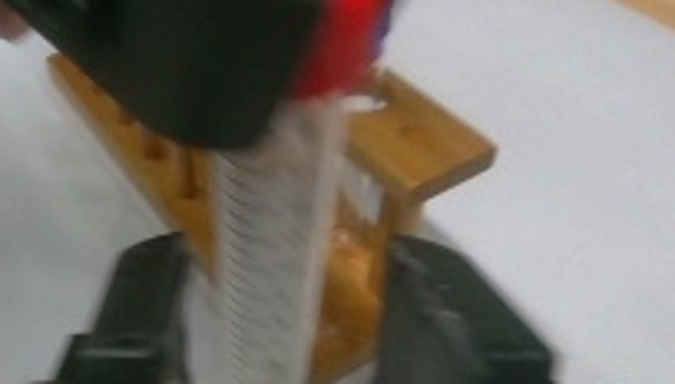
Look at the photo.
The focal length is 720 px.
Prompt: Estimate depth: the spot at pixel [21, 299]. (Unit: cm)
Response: I'd estimate 27.3 cm.

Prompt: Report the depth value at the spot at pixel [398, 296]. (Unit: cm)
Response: The depth is 10.0 cm.

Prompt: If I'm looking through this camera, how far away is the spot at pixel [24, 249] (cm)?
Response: Roughly 29.3 cm.

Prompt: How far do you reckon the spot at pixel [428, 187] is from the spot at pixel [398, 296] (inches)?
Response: I get 4.8 in.

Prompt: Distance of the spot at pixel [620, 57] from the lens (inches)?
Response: It's roughly 17.4 in from the lens.

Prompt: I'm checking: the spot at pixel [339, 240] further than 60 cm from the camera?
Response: Nope.

